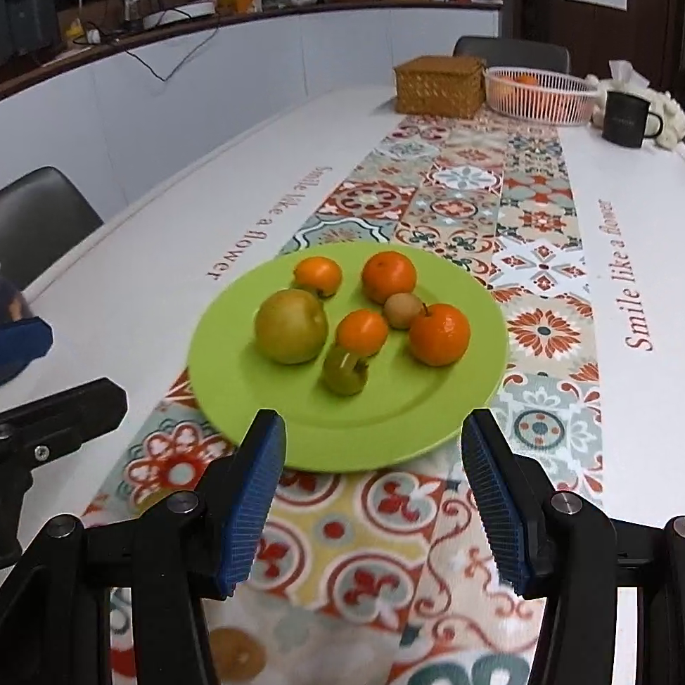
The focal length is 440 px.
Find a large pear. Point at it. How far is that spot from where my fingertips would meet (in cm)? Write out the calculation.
Where the fingertips would meet: at (377, 422), depth ≈ 12.9 cm
Large pear: at (292, 325), depth ≈ 26.4 cm
Forward = object depth - fingertip depth = 26.4 - 12.9 = 13.5 cm
Right of the fingertips ≈ -5.1 cm
Down from the fingertips ≈ -2.2 cm
Straight-line distance = √(forward² + right² + down²) = √(13.5² + (-5.1)² + (-2.2)²) = 14.6 cm
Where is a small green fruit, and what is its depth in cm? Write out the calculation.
Pixel: (343, 369)
Opposite edges: (322, 364), (366, 383)
Span in pixels = √((366 - 322)² + (383 - 364)²) = 48 px
Physical span ≈ 2.8 cm
Distance from the camera = focal length × physical span / span in pixels = 440 × 2.8 / 48 = 25.7 cm
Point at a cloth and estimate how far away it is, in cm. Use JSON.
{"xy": [634, 276], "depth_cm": 36.0}
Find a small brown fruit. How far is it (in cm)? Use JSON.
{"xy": [404, 308], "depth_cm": 30.0}
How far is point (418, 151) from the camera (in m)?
0.62
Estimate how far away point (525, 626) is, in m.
0.15
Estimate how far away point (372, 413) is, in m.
0.25
